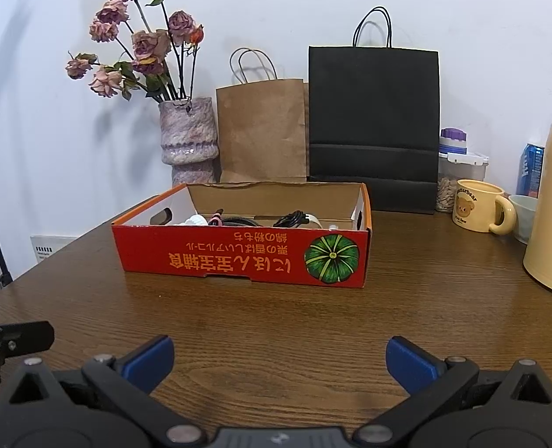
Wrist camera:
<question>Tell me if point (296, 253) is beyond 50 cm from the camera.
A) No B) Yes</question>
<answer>A) No</answer>
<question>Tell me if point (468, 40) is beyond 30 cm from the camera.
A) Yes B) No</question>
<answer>A) Yes</answer>
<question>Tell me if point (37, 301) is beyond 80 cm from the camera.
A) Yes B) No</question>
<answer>B) No</answer>
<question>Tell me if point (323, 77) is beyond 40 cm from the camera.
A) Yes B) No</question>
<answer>A) Yes</answer>
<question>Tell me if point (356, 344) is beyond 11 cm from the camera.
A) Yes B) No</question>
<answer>A) Yes</answer>
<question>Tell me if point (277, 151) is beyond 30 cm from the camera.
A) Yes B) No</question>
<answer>A) Yes</answer>
